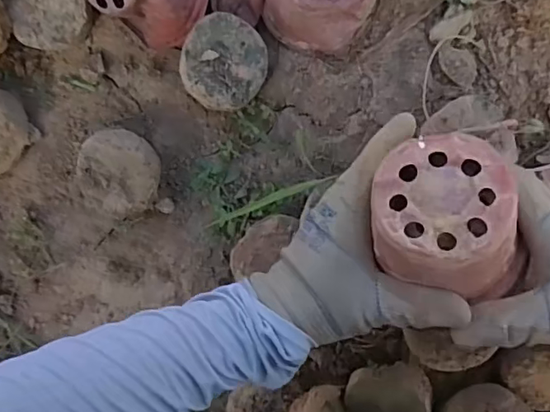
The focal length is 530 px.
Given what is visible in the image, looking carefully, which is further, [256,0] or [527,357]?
[256,0]

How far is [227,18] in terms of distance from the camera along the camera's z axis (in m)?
0.427

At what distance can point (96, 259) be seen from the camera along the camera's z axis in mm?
494

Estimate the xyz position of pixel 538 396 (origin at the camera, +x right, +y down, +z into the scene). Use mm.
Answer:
(209, 151, 429)

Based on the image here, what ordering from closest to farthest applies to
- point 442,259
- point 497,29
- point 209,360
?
point 442,259 < point 209,360 < point 497,29

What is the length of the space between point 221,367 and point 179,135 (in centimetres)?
24.5

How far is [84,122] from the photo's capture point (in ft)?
1.593

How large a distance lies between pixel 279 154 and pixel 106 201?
0.510 feet

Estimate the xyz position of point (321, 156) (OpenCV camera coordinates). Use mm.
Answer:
(40, -44, 467)

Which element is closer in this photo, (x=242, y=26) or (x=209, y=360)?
(x=209, y=360)

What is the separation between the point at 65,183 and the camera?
494 mm

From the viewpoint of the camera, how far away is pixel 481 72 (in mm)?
449

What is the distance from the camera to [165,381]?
0.958ft

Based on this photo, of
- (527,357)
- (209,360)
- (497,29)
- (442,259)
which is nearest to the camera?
(442,259)

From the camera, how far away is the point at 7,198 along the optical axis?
49.7 cm

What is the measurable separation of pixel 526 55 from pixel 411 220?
26.4 centimetres

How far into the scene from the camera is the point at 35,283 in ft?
1.645

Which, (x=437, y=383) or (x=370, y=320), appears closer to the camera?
(x=370, y=320)

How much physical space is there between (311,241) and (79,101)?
0.280m

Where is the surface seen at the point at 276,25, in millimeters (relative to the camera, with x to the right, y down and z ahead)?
(1, -155, 453)

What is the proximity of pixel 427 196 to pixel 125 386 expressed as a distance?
0.609 feet

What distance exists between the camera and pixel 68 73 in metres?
0.483

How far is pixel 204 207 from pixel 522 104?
0.287 meters
